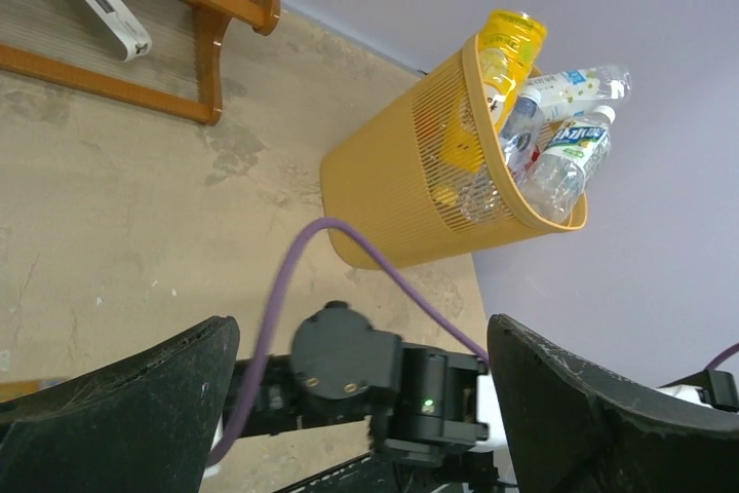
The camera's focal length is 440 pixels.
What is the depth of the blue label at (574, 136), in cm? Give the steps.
Real size ≈ 5.9 cm
Endpoints: (554, 137), (603, 135)
Size in pixels = √((603 - 554)² + (137 - 135)²) = 49 px
Distance from the camera = focal length · real size / size in pixels = 440 · 5.9 / 49 = 53.0 cm
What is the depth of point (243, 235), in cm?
55.5
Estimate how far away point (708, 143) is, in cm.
69.3
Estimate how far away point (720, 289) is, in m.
0.68
